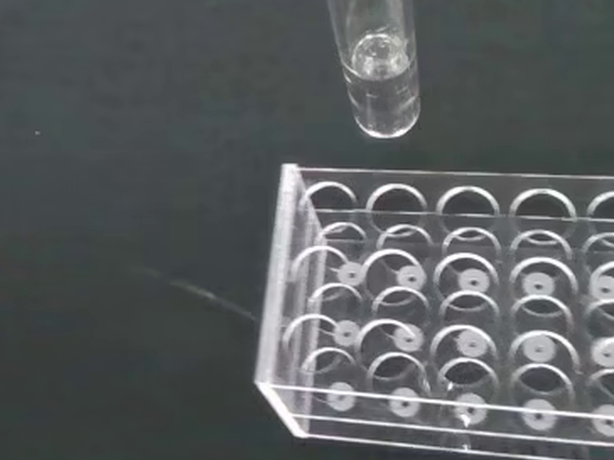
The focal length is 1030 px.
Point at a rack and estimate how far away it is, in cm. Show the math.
Location: (503, 307)
Endpoints: (494, 456), (504, 176)
Size in pixels = √((504 − 494)² + (456 − 176)²) = 280 px
Real size ≈ 11.2 cm
Distance = focal length × real size / size in pixels = 1030 × 11.2 / 280 = 41.2 cm
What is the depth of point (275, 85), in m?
0.485
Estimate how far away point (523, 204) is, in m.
0.423
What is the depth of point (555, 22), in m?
0.465
